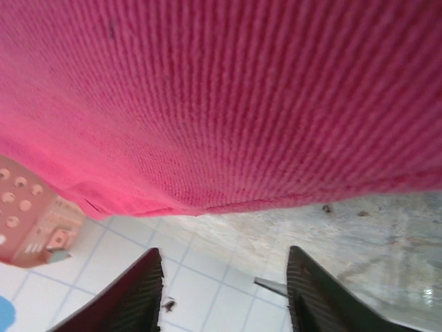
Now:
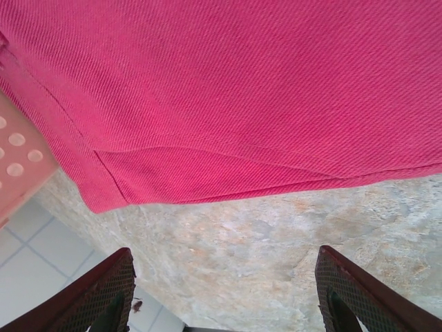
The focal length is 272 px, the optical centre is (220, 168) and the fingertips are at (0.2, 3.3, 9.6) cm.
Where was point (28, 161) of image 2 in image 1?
[33, 195]
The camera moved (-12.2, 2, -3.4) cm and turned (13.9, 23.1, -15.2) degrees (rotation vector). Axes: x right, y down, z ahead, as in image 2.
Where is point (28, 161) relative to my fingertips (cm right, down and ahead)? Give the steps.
In image 1: (33, 195)
Lens distortion: small
Corrected for the turn = (33, 195) rotated by (-13.9, -23.1, 15.2) degrees = (-237, 197)
Shift in x = -237 − 28 = -265 px
Pixels from centre = -237 − 220 = -457 px
Depth = (focal length × move right − pixels from centre × move ahead) ÷ shift = (272 × (-12.2) − (-457) × (-3.4)) ÷ (-265) = (-3318.4 − 1553.8) ÷ (-265) = -4872.2 ÷ (-265) = 18.4 cm
Right of the camera ≈ -13.2 cm
Down from the camera ≈ -0.5 cm
Offset = (right, down, depth) − fingertips = (-13.2, -0.5, 18.4) − (0.2, 3.3, 9.6) = (-13.4, -3.8, 8.8) cm
If I closed now, would that point be between the fingertips? no
